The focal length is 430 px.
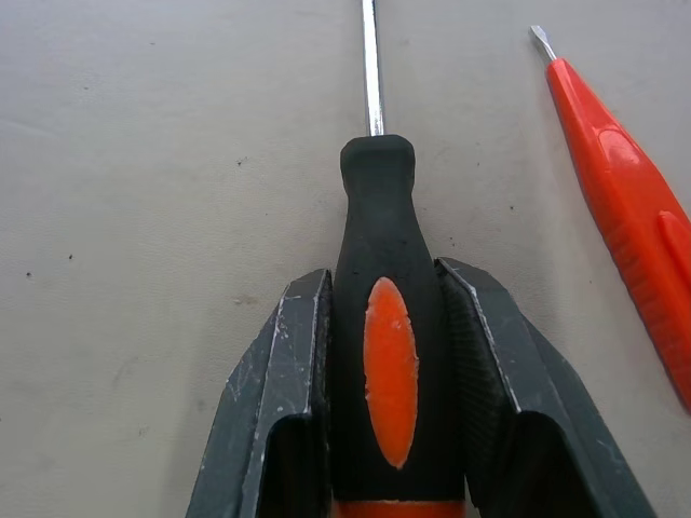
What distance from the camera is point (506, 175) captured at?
114 mm

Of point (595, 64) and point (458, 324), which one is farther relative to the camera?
point (595, 64)

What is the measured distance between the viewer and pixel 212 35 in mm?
136

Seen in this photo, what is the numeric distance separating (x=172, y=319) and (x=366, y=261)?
4.9 cm

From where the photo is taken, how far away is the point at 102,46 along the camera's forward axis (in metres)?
0.135

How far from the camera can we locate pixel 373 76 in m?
0.127

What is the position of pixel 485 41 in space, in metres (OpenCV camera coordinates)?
(0.044, -0.069, 0.133)

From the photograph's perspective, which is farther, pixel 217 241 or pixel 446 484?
pixel 217 241

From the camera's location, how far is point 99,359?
3.75 inches

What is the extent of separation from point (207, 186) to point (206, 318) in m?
0.037

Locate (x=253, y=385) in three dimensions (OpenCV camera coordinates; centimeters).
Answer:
(-1.3, 1.8, 6.3)

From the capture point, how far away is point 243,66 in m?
0.131

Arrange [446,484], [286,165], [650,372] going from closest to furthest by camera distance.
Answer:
[446,484] → [650,372] → [286,165]

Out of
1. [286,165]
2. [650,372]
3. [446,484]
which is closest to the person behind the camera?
[446,484]

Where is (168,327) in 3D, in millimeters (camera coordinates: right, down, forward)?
(-41, 15, 98)

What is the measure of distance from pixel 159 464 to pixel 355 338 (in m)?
0.050

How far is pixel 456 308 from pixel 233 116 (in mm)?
86

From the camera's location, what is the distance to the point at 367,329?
0.077 m

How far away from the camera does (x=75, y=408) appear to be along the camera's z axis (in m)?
0.091

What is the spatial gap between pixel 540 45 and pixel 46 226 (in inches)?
5.99

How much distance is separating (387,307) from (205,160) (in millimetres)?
71

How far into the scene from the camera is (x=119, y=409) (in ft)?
0.299
